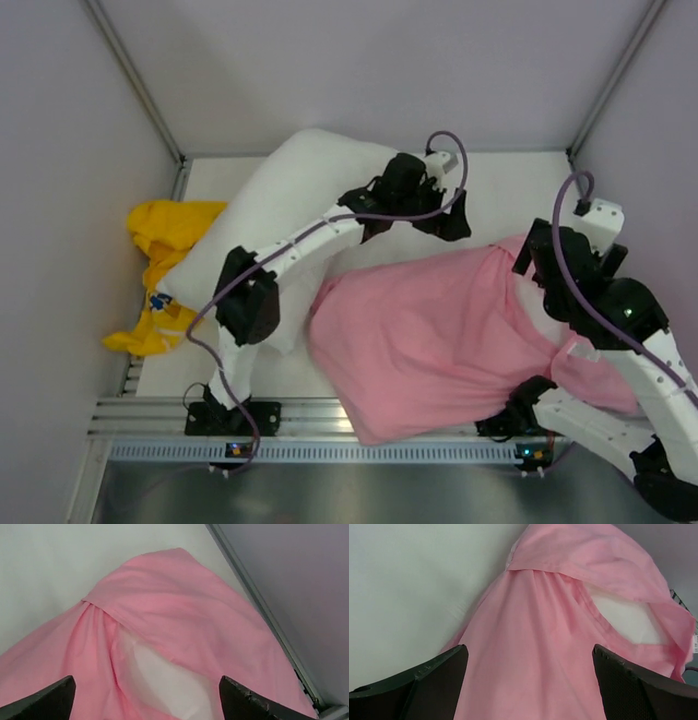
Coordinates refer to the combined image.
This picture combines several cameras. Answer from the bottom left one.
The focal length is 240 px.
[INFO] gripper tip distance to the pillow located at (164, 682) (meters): 0.194
